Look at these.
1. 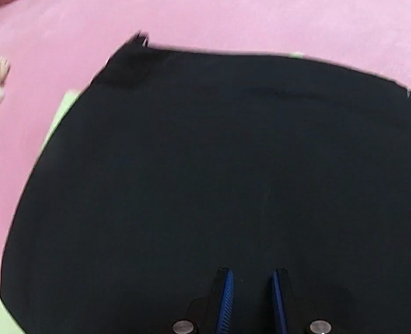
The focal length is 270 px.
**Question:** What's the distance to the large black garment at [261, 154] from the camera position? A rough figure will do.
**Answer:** Roughly 165 mm.

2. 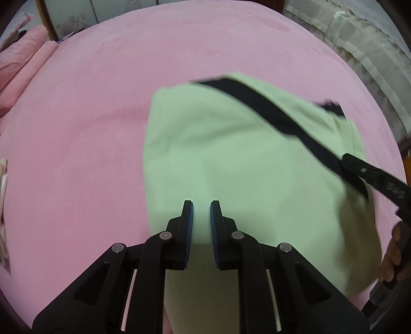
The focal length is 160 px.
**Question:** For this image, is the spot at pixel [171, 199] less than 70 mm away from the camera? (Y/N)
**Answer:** N.

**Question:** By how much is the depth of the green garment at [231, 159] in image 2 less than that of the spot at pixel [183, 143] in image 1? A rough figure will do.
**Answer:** 31 mm.

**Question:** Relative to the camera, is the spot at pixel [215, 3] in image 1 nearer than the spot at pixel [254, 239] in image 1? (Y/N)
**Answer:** N.

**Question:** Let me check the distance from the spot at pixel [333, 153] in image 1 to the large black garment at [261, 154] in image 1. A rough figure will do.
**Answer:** Roughly 48 mm.

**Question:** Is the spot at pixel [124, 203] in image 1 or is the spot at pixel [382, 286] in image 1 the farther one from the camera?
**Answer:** The spot at pixel [124, 203] in image 1.

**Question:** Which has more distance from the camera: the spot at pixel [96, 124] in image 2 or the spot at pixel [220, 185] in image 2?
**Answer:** The spot at pixel [96, 124] in image 2.

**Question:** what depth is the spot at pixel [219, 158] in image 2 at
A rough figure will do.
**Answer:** Roughly 144 mm.

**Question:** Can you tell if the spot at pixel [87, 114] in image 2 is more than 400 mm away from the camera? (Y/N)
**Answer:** N.

